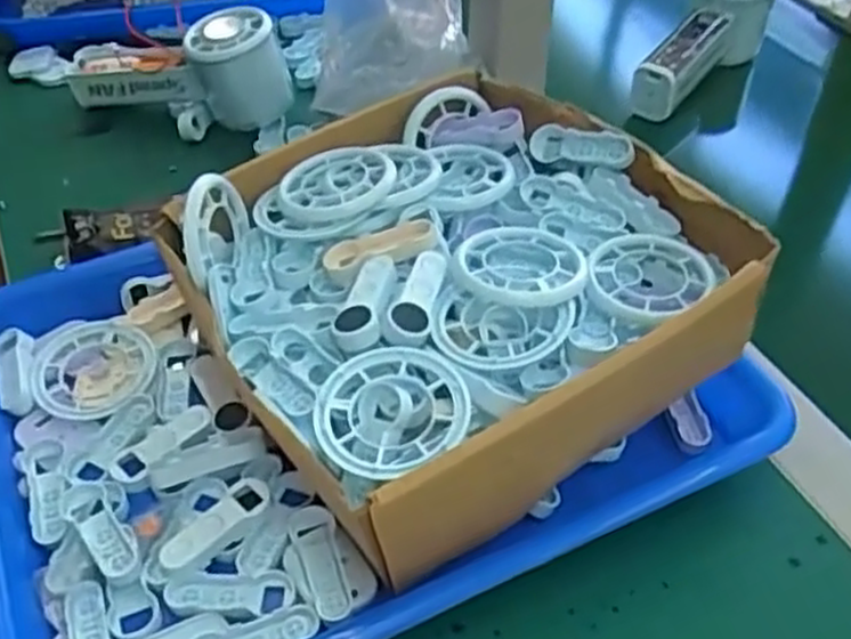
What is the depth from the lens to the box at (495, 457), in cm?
39.2
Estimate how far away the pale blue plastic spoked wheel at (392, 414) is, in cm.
32.6
